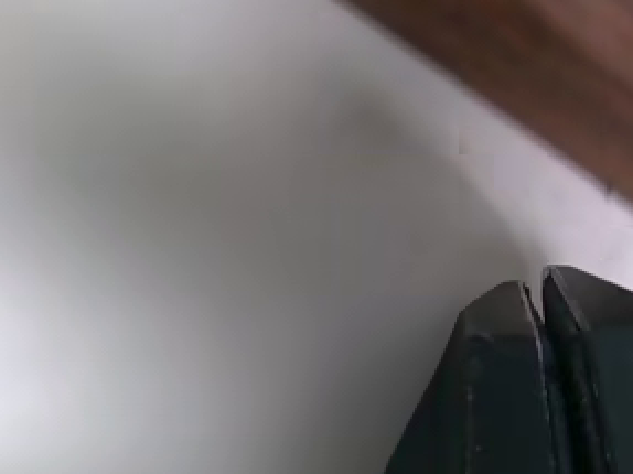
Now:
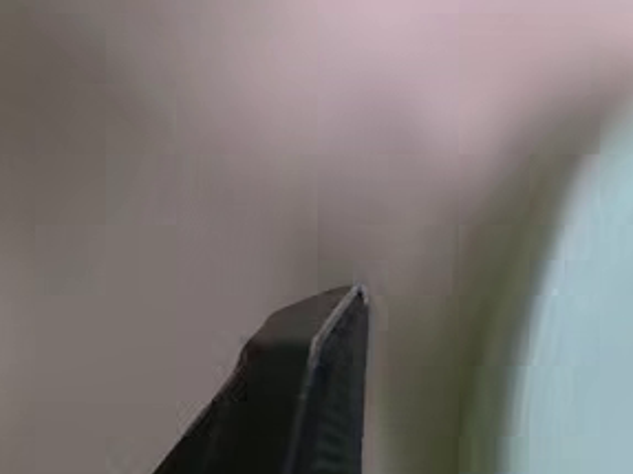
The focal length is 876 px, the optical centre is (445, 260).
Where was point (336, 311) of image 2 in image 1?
on the gripper
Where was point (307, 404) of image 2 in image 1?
on the gripper
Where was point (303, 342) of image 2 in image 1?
on the gripper
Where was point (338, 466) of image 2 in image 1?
on the gripper
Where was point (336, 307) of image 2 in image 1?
on the gripper
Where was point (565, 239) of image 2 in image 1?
out of view
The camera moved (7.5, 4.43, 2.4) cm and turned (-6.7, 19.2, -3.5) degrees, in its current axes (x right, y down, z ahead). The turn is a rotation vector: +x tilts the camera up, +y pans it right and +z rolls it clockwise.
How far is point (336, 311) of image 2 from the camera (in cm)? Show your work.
Match in image 1: it moves with the camera, so can't triangulate
Depth by eye ≈ 8.7 cm
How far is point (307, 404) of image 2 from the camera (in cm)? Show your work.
Match in image 1: it moves with the camera, so can't triangulate
Depth by eye ≈ 7.1 cm
